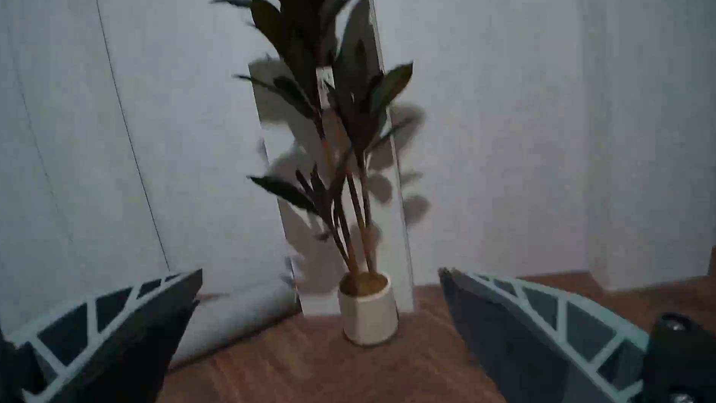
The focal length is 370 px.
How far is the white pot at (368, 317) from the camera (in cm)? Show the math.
True size ~ 21.3 cm
Edges: (341, 317), (396, 305)
Size in pixels = sqrt((396 - 341)**2 + (317 - 305)**2) = 56 px
Distance from the camera = focal length * true size / size in pixels = 370 * 21.3 / 56 = 140.7 cm
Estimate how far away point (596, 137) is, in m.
1.331
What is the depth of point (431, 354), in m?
1.263
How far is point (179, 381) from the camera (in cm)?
133.5
